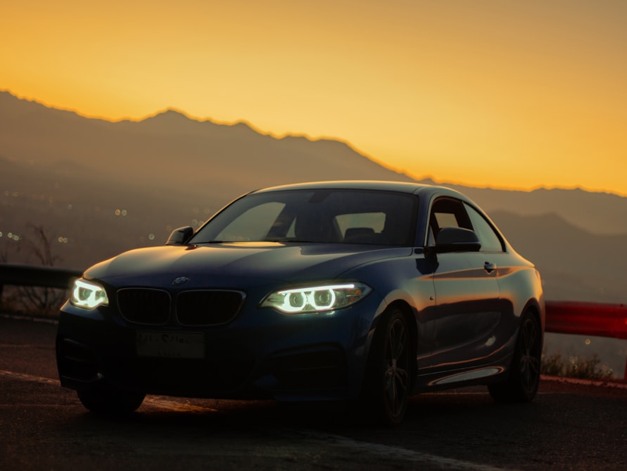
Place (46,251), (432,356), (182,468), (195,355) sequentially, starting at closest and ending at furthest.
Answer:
(182,468)
(195,355)
(432,356)
(46,251)

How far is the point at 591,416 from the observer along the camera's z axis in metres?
8.51

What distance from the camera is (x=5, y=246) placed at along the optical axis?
20.6 metres

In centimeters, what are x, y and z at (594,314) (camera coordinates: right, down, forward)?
(320, 90, 1248)

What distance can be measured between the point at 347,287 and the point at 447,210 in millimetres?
2559

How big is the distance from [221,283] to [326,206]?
1.90m

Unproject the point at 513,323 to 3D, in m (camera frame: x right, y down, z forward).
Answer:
(1.62, 0.71, 8.88)

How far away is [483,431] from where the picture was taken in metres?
7.11

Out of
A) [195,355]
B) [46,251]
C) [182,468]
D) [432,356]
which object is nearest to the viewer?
[182,468]

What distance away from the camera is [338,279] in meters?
6.26

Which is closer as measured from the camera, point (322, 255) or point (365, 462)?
point (365, 462)

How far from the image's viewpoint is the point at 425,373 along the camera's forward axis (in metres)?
7.20

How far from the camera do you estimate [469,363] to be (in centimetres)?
801

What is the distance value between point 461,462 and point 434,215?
9.43 feet

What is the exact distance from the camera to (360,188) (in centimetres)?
815

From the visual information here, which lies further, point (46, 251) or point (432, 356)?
point (46, 251)

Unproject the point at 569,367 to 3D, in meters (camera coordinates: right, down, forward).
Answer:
(3.07, 1.58, 13.14)

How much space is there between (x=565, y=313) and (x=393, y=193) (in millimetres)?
5422

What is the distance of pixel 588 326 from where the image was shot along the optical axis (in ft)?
41.1

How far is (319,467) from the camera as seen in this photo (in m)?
5.25

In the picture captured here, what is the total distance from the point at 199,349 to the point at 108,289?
781 mm

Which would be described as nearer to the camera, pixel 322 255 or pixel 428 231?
pixel 322 255

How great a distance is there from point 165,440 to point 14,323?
10.1 metres
